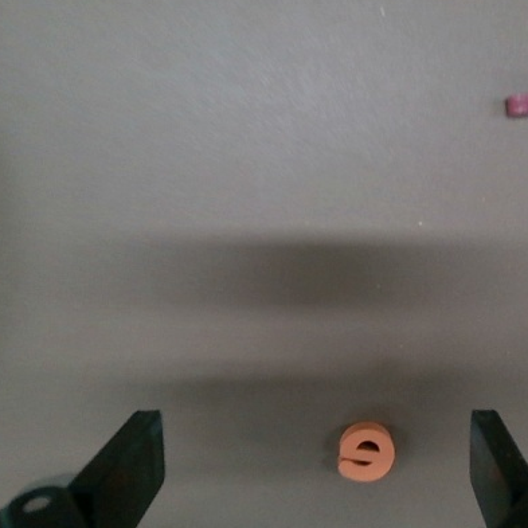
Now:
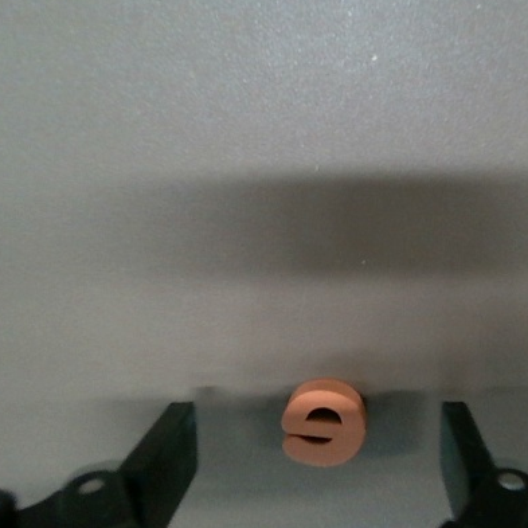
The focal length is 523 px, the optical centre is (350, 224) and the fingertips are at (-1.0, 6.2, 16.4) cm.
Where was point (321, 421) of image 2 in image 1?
[366, 450]
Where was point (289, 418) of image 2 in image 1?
[344, 447]
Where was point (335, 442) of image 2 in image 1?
[374, 464]
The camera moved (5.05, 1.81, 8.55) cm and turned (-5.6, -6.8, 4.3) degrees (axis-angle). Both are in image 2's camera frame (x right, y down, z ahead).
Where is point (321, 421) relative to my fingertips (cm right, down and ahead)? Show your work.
Same point in image 1: (366, 450)
Lens distortion: small
Without the rotation = (366, 450) rotated by (5.6, 6.8, -4.3) degrees = (442, 390)
Parallax in x = 442 - 321 = 121 px
Pixels from centre = 442 - 350 = 92 px
Depth = (focal length * move right - pixels from centre * move ahead) / parallax = (523 * 5.05 - 92 * 8.55) / 121 = (2641.15 - 786.6) / 121 = 1854.55 / 121 = 15.3 cm
Right of the camera = (x - centre x) * depth / focal length = (321 - 350) * 15.3 / 523 = -0.8 cm
Down from the camera = (y - centre y) * depth / focal length = (421 - 224) * 15.3 / 523 = 5.8 cm
Offset = (right, down, depth) - fingertips = (-0.8, 5.8, 15.3) - (-1.0, 6.2, 16.4) = (0.2, -0.4, -1.1) cm
Between the fingers? yes
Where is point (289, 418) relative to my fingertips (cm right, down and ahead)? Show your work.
Same point in image 1: (344, 447)
Lens distortion: small
Without the rotation = (344, 447) rotated by (5.6, 6.8, -4.3) degrees = (420, 388)
Parallax in x = 420 - 289 = 131 px
Pixels from centre = 420 - 350 = 70 px
Depth = (focal length * move right - pixels from centre * move ahead) / parallax = (523 * 5.05 - 70 * 8.55) / 131 = (2641.15 - 598.5) / 131 = 2042.65 / 131 = 15.6 cm
Right of the camera = (x - centre x) * depth / focal length = (289 - 350) * 15.6 / 523 = -1.8 cm
Down from the camera = (y - centre y) * depth / focal length = (418 - 224) * 15.6 / 523 = 5.8 cm
Offset = (right, down, depth) - fingertips = (-1.8, 5.8, 15.6) - (-1.0, 6.2, 16.4) = (-0.8, -0.4, -0.8) cm
Between the fingers? yes
